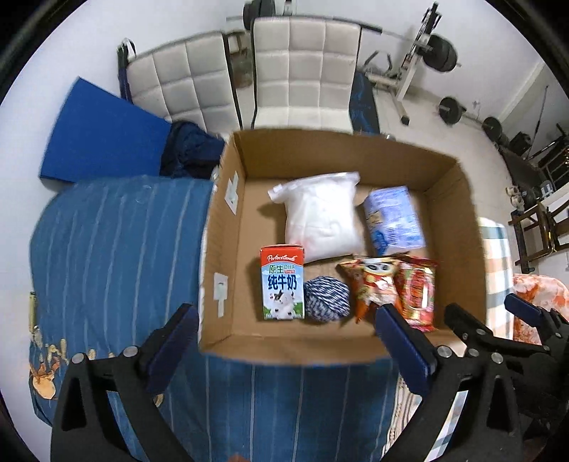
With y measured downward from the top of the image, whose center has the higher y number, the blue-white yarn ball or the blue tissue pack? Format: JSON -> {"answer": "the blue-white yarn ball"}
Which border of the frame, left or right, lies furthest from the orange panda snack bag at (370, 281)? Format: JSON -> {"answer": "left"}
